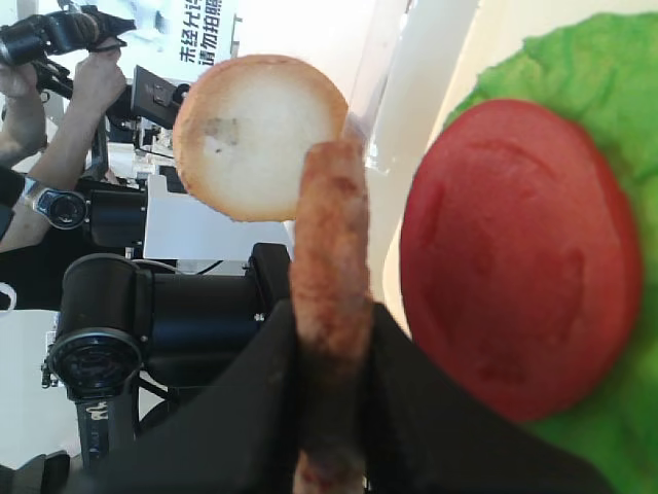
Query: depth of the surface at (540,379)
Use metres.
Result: Around 0.118 m.
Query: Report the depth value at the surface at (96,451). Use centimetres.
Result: Roughly 45.6 cm from the viewpoint.
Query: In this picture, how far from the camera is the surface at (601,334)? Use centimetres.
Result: Roughly 10.5 cm from the viewpoint.
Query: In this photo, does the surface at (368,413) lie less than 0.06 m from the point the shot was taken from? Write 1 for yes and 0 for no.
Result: 0
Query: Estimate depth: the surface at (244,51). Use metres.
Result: Looks like 0.617 m.
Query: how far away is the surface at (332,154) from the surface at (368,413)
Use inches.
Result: About 2.1 in, straight-line.
